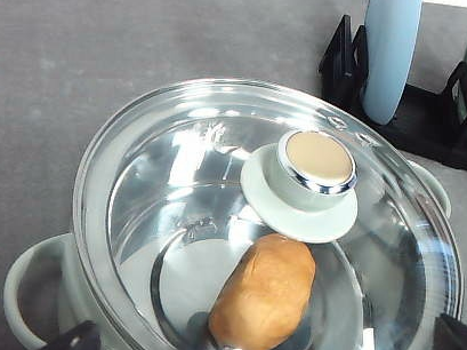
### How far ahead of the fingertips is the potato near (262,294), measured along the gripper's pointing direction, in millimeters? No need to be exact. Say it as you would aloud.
one hundred eighty millimetres

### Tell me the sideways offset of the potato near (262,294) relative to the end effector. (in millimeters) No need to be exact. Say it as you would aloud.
five millimetres to the left

